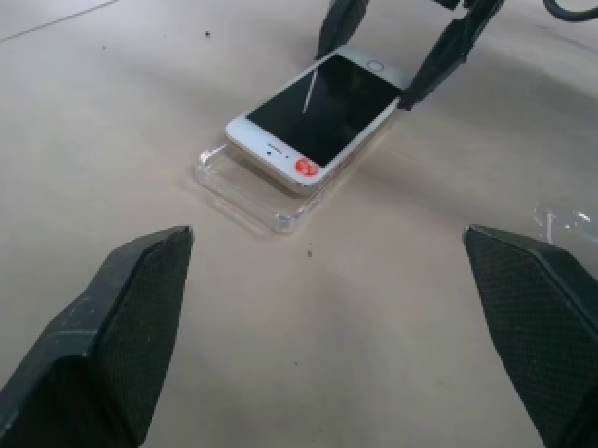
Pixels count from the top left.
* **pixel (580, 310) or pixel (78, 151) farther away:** Pixel (78, 151)
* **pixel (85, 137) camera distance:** 19 cm
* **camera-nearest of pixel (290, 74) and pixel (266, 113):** Pixel (266, 113)
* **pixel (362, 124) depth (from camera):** 21 cm
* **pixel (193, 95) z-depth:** 22 cm
